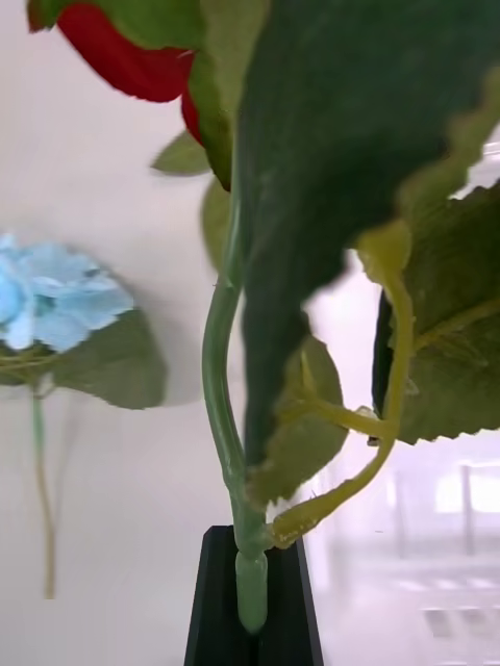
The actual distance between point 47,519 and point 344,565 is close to 9.8 inches.
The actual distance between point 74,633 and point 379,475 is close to 12.1 inches.
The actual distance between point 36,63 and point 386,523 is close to 16.5 inches.
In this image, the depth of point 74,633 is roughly 14.3 inches.
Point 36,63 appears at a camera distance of 11.0 inches.
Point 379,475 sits 12.0 inches from the camera.
